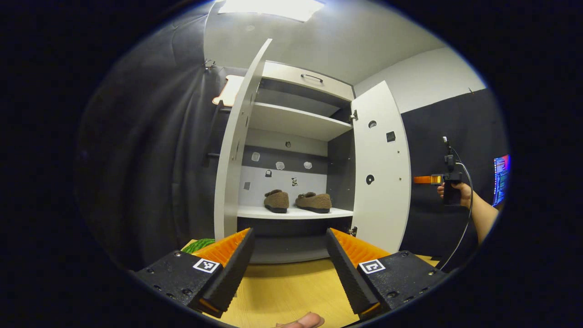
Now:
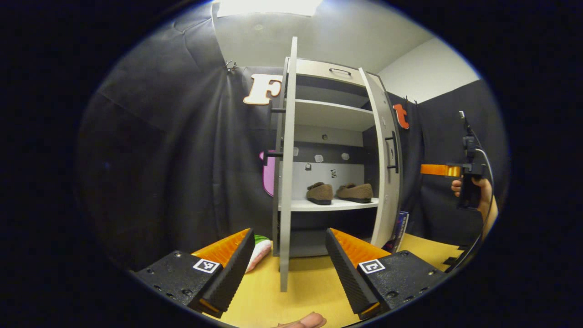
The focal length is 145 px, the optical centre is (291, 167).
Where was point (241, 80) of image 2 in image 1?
[215, 80]
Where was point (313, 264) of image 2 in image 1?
[271, 272]
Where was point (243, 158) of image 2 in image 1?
[205, 159]
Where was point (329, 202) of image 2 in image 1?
[284, 210]
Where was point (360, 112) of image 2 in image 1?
[327, 121]
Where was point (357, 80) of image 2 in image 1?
[328, 88]
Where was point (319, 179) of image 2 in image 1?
[277, 186]
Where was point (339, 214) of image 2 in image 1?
[294, 223]
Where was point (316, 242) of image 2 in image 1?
[274, 250]
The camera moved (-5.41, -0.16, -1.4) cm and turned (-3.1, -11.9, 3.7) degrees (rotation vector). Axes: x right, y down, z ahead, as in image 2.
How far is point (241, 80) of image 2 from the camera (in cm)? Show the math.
Same point in image 1: (215, 80)
Lens distortion: too large to triangulate
Depth by eye ≈ 79.1 cm
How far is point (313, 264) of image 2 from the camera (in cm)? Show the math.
Same point in image 1: (271, 272)
Lens distortion: too large to triangulate
Depth by eye ≈ 47.2 cm
